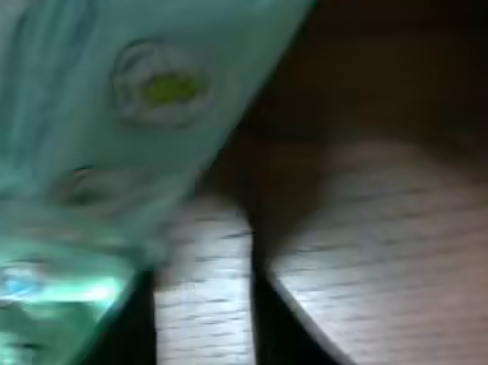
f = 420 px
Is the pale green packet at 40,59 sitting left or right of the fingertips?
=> left
